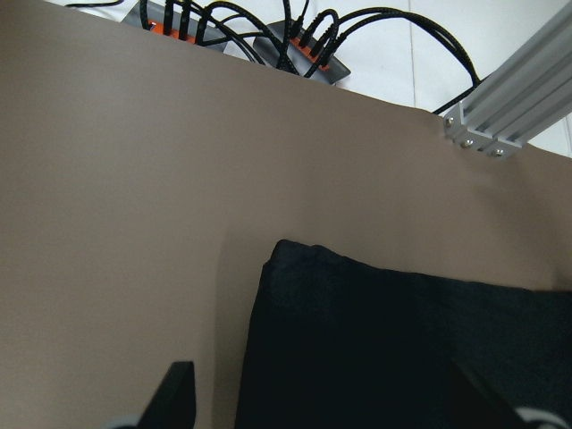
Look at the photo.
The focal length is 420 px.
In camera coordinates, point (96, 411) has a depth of 20 centimeters.
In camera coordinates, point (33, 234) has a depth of 24 centimeters.
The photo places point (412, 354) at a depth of 26 centimeters.
